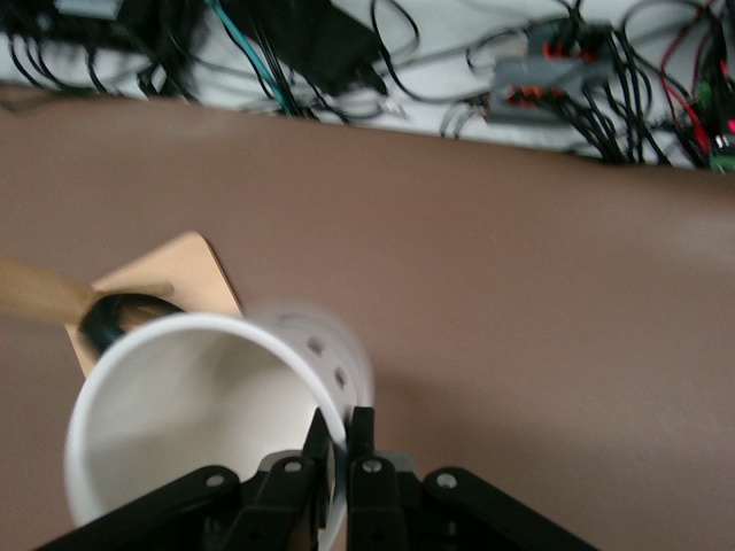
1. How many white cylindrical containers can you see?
One
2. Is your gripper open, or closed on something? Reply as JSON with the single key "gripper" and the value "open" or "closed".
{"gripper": "closed"}
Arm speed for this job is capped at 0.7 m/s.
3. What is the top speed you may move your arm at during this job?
0.7 m/s
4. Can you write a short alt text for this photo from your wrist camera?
A black robot gripper pinches the rim of a white cup over a brown surface, with tangled cables along the far edge.
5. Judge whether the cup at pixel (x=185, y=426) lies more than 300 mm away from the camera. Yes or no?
No
